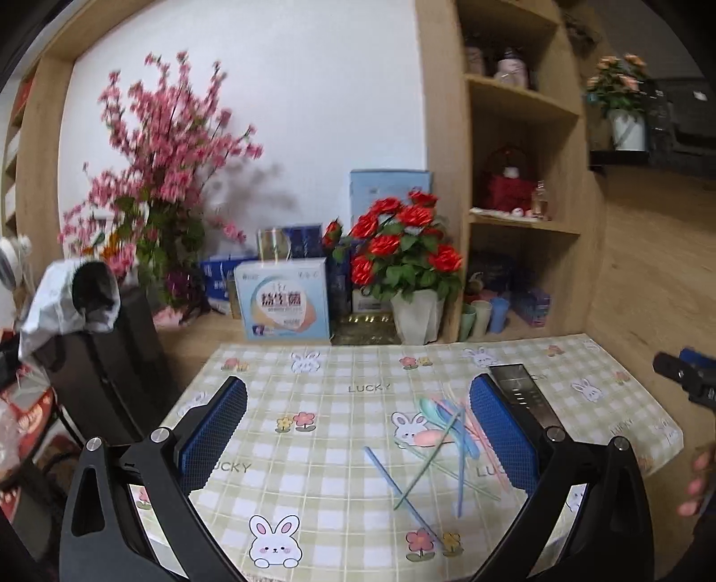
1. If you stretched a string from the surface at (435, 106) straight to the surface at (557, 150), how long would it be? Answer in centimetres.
44 centimetres
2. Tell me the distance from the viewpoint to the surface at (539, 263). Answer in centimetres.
86 centimetres
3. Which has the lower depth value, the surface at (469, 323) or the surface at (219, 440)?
The surface at (219, 440)
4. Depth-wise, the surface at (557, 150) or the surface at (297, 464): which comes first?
The surface at (297, 464)
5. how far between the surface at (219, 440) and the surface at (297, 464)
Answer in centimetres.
38 centimetres
